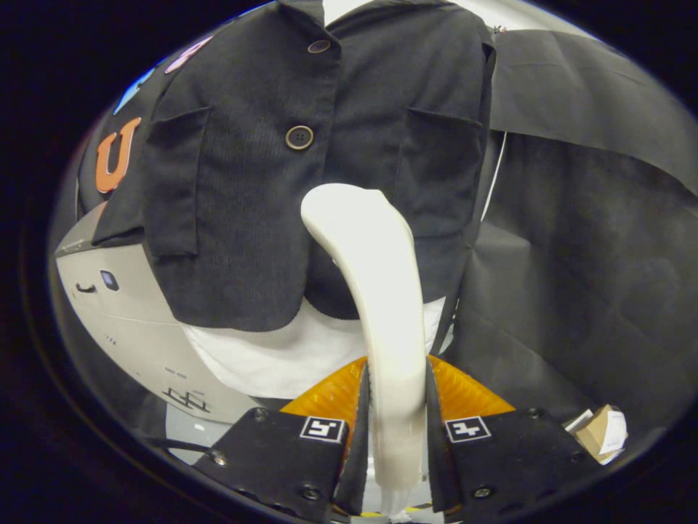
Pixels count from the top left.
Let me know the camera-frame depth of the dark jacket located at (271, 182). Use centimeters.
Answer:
~17.2 centimeters
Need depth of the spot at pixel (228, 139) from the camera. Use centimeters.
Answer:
~14.6 centimeters
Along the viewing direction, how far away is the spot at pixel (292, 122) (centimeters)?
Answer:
~15.3 centimeters
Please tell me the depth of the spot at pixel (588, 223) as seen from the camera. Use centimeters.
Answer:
~35.7 centimeters
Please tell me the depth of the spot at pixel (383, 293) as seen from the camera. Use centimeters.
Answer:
~12.1 centimeters
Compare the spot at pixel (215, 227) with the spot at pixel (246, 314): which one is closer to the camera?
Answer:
the spot at pixel (215, 227)
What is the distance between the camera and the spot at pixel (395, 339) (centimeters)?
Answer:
~11.4 centimeters
